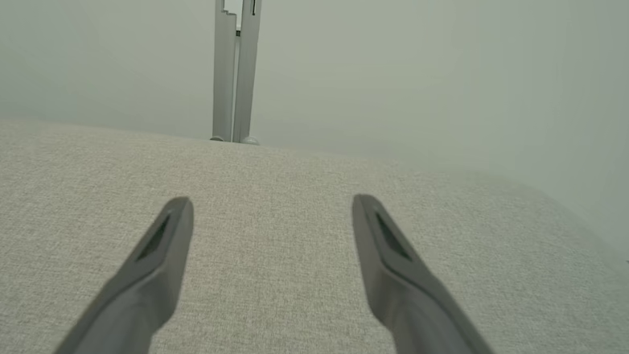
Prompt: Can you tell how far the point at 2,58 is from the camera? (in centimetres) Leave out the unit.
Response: 65.4

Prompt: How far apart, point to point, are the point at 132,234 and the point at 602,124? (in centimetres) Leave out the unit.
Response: 85.3

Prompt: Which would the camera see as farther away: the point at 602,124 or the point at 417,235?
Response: point at 602,124

